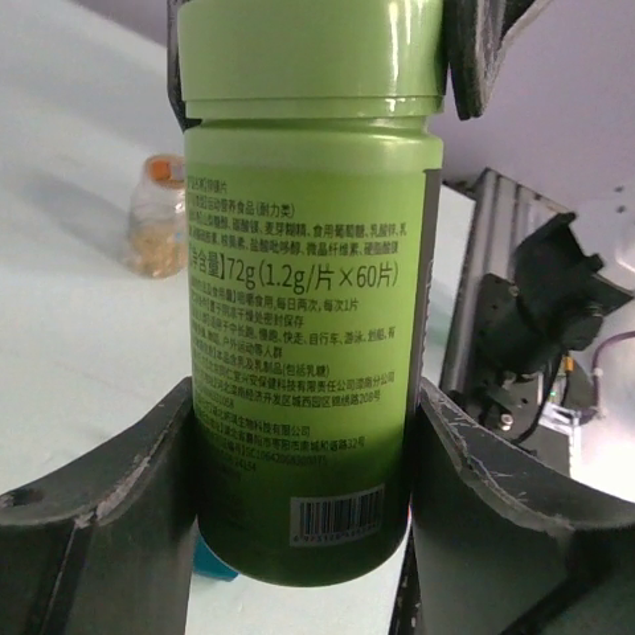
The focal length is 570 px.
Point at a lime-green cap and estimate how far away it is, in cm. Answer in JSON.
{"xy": [281, 58], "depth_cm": 8.3}
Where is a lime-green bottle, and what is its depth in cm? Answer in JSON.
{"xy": [312, 73], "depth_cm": 8.3}
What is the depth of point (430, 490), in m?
0.10
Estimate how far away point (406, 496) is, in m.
0.12
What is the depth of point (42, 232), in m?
0.46
